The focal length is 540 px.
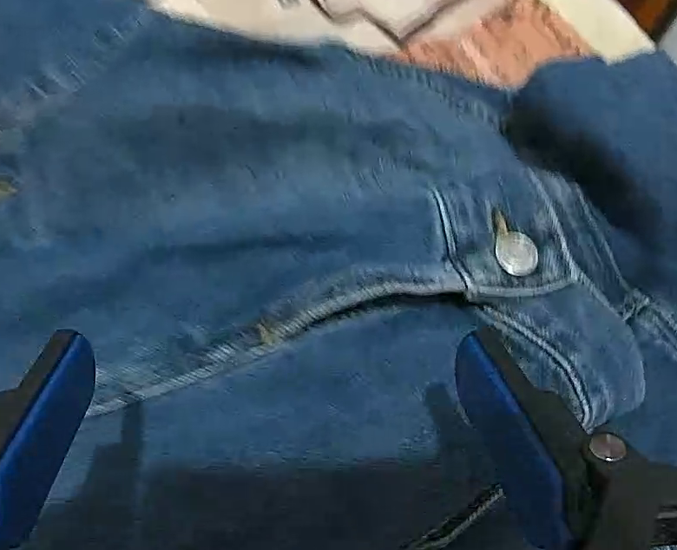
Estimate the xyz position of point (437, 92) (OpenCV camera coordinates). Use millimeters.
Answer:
(49, -86, 241)

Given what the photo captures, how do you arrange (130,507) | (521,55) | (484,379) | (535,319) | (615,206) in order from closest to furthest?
(484,379)
(130,507)
(535,319)
(615,206)
(521,55)

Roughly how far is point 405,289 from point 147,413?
0.304 feet

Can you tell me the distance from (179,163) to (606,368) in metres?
0.17

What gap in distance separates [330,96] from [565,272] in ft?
0.38

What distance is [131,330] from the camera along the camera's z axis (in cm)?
17.1

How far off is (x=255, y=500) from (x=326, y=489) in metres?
0.02

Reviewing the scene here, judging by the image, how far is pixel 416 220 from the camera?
18.8 cm

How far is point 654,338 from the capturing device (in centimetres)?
19.2

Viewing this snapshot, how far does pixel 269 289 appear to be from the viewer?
0.17 meters

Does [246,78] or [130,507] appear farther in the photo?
[246,78]

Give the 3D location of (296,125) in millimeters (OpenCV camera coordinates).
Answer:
(-16, -58, 202)

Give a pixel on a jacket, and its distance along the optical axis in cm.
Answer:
[239, 193], 19.7 cm

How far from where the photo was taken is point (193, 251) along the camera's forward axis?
17.9cm

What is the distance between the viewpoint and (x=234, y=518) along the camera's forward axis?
0.479 ft

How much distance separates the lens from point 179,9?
0.23 meters

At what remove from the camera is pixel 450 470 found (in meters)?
0.15

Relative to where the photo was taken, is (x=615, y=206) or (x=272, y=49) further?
(x=615, y=206)
